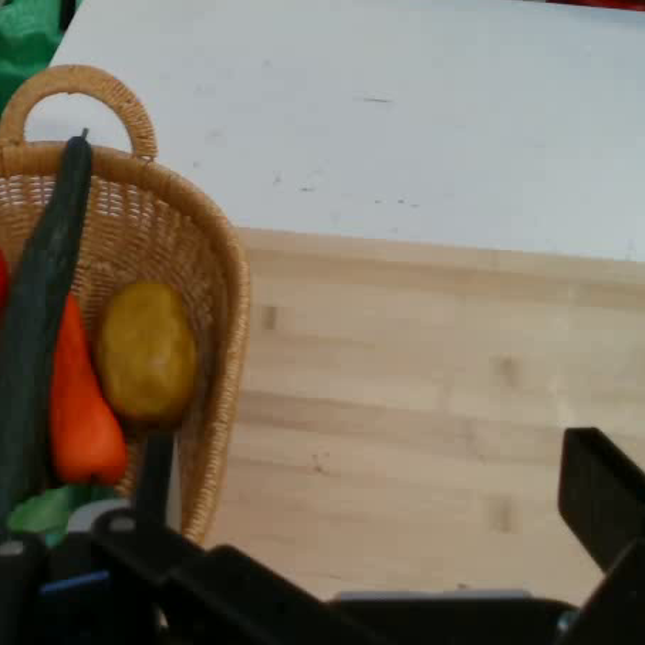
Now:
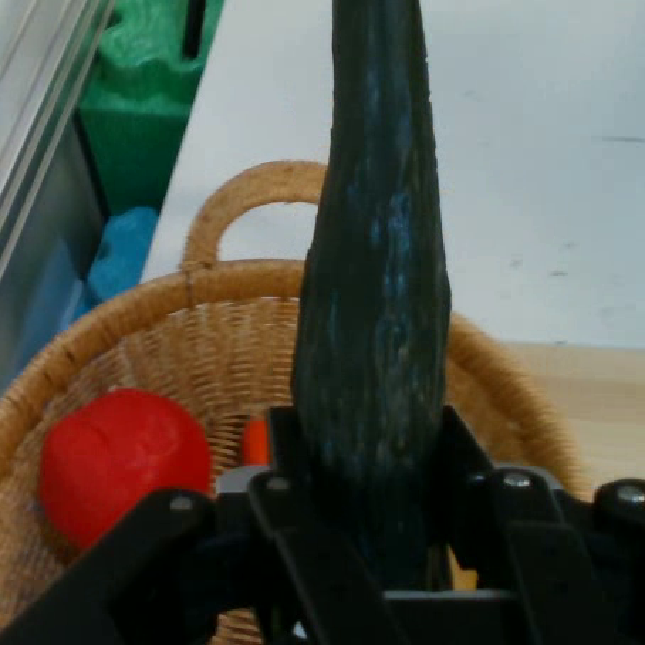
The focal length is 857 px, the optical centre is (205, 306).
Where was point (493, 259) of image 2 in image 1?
[260, 176]
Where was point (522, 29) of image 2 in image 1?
[317, 18]
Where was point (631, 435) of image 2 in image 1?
[327, 290]
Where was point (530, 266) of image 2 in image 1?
[286, 182]
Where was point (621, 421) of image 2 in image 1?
[322, 280]
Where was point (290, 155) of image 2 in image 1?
hidden
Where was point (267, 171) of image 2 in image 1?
[57, 70]
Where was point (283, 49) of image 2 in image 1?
[131, 22]
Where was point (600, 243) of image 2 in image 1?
[340, 168]
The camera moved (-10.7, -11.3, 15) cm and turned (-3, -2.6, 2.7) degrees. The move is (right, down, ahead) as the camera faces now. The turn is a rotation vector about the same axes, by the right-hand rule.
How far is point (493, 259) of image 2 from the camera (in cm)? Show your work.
In image 1: (260, 176)
Lens distortion: small
Corrected for the turn = (260, 176) rotated by (3, 2.6, -2.7) degrees = (293, 126)
Disparity in x = 293 - 493 = -200 px
Pixels from centre = 293 - 205 = 88 px
Depth = (focal length × move right - pixels from centre × move ahead) / disparity = (857 × (-10.7) - 88 × 15) / (-200) = (-9169.9 - 1320) / (-200) = -10489.9 / (-200) = 52.4 cm
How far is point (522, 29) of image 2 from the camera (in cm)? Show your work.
In image 1: (317, 18)
Lens distortion: small
Corrected for the turn = (317, 18) rotated by (3, 2.6, -2.7) degrees = (344, -41)
Disparity in x = 344 - 522 = -178 px
Pixels from centre = 344 - 205 = 139 px
Depth = (focal length × move right - pixels from centre × move ahead) / disparity = (857 × (-10.7) - 139 × 15) / (-178) = (-9169.9 - 2085) / (-178) = -11254.9 / (-178) = 63.2 cm
